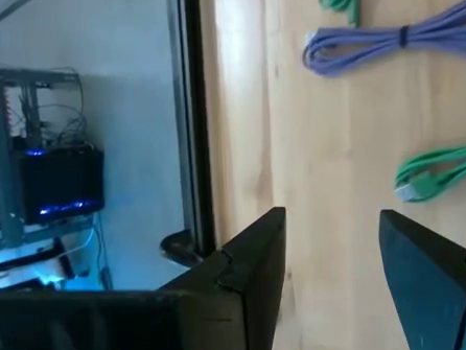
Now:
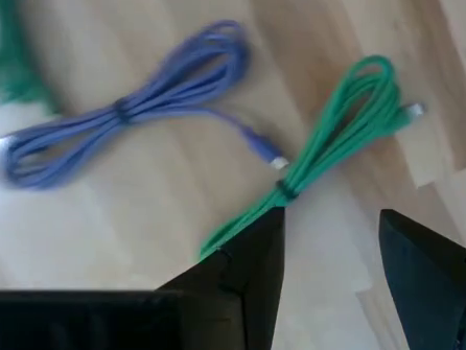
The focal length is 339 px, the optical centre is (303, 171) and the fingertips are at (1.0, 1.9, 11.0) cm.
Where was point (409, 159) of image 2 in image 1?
out of view
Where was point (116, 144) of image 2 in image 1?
[385, 59]
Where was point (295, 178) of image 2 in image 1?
out of view
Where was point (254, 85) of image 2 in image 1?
out of view
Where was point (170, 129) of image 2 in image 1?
[433, 60]
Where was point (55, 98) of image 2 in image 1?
[361, 11]
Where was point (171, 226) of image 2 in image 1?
[393, 135]
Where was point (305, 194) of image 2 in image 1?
out of view
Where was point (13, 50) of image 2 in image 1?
out of view
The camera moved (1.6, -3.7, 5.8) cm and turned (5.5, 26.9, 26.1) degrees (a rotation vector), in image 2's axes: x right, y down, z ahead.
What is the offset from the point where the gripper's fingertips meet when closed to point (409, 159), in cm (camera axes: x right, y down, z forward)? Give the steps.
In image 1: out of view, so can't triangulate
Depth ≈ 18.8 cm
Right of the camera = (x − centre x) × depth / focal length = (409 − 303) × 18.8 / 339 = 5.9 cm
Down from the camera = (y − centre y) × depth / focal length = (159 − 171) × 18.8 / 339 = -0.7 cm
From the fingertips = (right, down, depth) − fingertips = (5.9, -0.7, 18.8) − (1.0, 1.9, 11.0) = (4.9, -2.6, 7.8) cm
Between the fingers? no
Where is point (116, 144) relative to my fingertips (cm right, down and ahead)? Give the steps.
In image 1: (385, 59)
Lens distortion: small
Without the rotation = (385, 59) rotated by (-5.5, -26.9, -26.1) degrees = (177, 103)
Parallax in x = 177 − 116 = 61 px
Pixels from centre = 177 − 303 = -126 px
Depth = (focal length × move right − pixels from centre × move ahead) / parallax = (339 × 1.6 − (-126) × 5.8) / 61 = (542.4 − (-730.8)) / 61 = 1273.2 / 61 = 20.9 cm
Right of the camera = (x − centre x) × depth / focal length = (116 − 303) × 20.9 / 339 = -11.5 cm
Down from the camera = (y − centre y) × depth / focal length = (144 − 171) × 20.9 / 339 = -1.7 cm
From the fingertips = (right, down, depth) − fingertips = (-11.5, -1.7, 20.9) − (1.0, 1.9, 11.0) = (-12.5, -3.6, 9.9) cm
Between the fingers? no
